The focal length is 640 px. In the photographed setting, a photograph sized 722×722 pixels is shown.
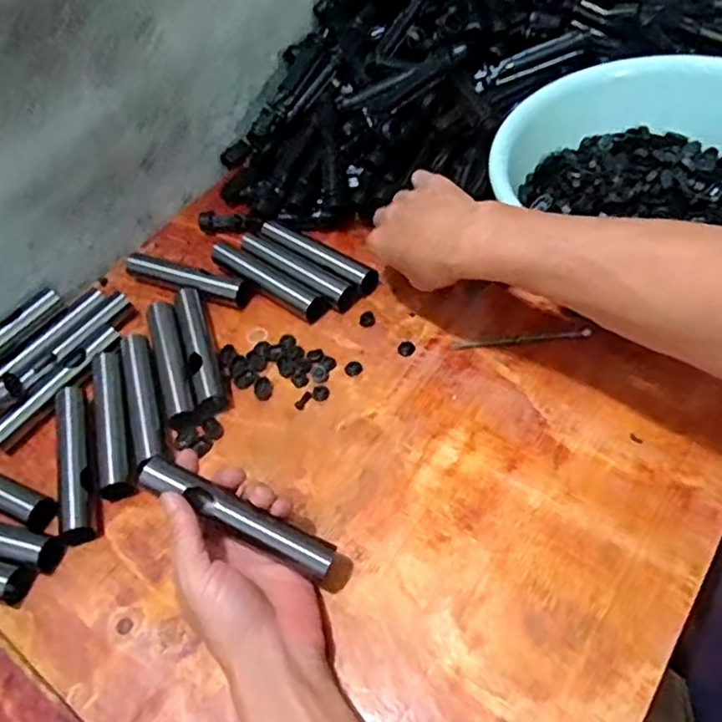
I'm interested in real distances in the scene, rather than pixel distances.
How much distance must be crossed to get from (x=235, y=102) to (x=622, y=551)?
0.612 m

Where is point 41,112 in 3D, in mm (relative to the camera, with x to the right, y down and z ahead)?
(-278, -216, 556)

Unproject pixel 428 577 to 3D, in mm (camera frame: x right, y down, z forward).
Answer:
(46, 147, 436)

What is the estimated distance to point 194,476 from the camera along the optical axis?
17.03 inches

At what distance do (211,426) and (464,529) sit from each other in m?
0.222

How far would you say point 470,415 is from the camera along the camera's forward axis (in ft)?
1.674

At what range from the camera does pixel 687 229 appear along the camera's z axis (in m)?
0.371

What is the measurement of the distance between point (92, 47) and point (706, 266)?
53.2cm

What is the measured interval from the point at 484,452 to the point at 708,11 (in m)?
0.536

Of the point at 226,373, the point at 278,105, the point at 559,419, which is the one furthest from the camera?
the point at 278,105

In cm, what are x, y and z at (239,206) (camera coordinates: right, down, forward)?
(-13.3, -16.8, 69.9)

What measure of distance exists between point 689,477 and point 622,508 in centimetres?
5.6

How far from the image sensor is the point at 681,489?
451 millimetres

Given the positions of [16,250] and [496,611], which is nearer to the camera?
[496,611]

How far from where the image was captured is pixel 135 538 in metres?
0.485

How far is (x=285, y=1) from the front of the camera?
0.736 metres

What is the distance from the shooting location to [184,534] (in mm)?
398

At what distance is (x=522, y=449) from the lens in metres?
0.486

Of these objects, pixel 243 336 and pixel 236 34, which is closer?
pixel 243 336

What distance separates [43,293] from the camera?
0.597 metres

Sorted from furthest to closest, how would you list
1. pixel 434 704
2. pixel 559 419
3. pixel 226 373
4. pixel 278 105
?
pixel 278 105, pixel 226 373, pixel 559 419, pixel 434 704

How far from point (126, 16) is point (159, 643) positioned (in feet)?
1.768

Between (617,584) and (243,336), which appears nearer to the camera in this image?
(617,584)
